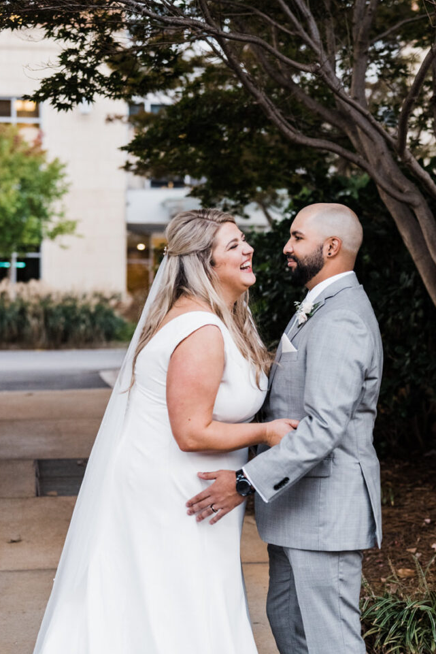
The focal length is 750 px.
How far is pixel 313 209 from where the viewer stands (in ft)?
9.19

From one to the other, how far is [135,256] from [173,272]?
1117 inches

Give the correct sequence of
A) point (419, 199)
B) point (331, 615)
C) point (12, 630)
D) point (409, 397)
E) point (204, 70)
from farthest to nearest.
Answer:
point (204, 70) > point (409, 397) > point (419, 199) > point (12, 630) > point (331, 615)

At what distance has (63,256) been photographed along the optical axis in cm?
2939

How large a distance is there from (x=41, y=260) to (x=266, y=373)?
27.6 metres

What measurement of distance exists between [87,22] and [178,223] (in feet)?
7.84

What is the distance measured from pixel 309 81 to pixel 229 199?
1883mm

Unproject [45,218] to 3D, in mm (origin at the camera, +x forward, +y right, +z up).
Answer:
(24992, -5760, 3629)

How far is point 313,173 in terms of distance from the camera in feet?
22.5

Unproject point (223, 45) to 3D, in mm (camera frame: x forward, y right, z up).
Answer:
(4216, 31, 1584)

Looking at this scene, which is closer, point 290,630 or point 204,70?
point 290,630

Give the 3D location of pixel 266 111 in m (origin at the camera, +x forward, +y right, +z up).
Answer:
(4.72, 0.31, 1.36)

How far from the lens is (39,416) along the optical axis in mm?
9716

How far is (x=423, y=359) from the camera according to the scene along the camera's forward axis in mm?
5533

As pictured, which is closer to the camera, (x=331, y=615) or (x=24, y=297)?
(x=331, y=615)

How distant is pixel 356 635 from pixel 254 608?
1.61 metres

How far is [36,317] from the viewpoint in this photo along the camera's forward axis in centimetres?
2140

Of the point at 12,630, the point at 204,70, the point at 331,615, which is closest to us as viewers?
the point at 331,615

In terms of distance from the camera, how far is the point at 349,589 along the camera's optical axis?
2.62 meters

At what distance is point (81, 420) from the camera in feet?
30.9

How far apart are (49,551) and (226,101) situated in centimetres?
410

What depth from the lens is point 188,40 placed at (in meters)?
4.28

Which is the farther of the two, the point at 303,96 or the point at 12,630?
the point at 303,96
